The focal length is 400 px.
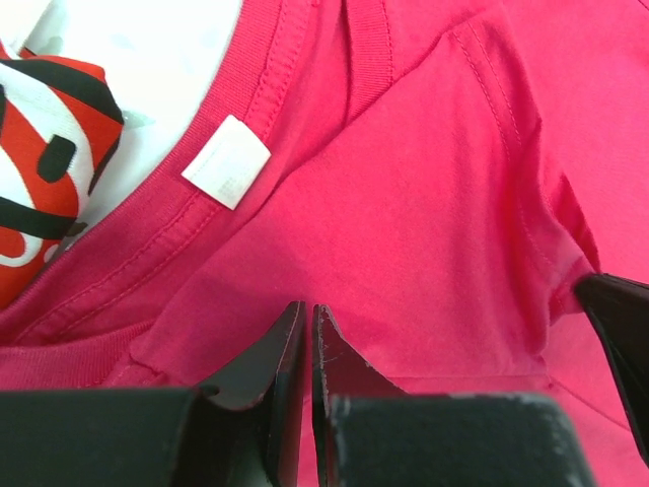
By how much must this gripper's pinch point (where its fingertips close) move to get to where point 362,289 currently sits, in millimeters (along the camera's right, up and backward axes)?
(22, 6, -23)

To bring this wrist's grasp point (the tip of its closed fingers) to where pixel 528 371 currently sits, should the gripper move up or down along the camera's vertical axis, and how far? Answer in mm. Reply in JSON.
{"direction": "down", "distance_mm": 43}

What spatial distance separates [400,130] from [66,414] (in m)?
0.154

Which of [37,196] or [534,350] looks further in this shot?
[534,350]

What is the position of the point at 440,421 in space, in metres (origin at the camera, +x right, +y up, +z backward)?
(0.009, -0.014, -0.032)

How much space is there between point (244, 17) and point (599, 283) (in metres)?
0.182

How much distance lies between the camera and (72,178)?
10.6cm

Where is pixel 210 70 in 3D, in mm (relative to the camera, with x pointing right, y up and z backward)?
(-44, 64, -142)

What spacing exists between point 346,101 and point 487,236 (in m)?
0.092

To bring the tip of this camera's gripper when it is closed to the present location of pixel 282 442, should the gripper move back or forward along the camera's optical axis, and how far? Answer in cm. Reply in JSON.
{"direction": "back", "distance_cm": 8.6}

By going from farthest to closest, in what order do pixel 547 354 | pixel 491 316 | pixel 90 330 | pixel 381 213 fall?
1. pixel 547 354
2. pixel 491 316
3. pixel 381 213
4. pixel 90 330

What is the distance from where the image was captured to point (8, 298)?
10.9 centimetres

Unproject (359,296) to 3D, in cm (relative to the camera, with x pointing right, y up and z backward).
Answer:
(1.2, -2.2, -17.1)

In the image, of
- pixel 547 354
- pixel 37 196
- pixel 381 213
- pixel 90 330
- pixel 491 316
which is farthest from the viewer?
pixel 547 354

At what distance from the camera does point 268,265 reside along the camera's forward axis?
0.488 feet

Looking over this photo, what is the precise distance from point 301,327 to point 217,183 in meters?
0.060

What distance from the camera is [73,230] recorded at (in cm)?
13.3

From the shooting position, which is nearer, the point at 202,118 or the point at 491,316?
the point at 202,118

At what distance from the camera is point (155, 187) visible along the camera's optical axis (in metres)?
0.137

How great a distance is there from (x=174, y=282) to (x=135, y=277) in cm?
1.3

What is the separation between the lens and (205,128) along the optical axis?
0.141 metres

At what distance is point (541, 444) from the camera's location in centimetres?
3.1

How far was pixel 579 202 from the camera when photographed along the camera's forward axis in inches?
7.84

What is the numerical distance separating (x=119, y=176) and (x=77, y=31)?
46 millimetres

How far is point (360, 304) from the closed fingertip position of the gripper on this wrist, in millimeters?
31

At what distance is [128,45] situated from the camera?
0.431 feet

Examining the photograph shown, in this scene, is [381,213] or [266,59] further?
[381,213]
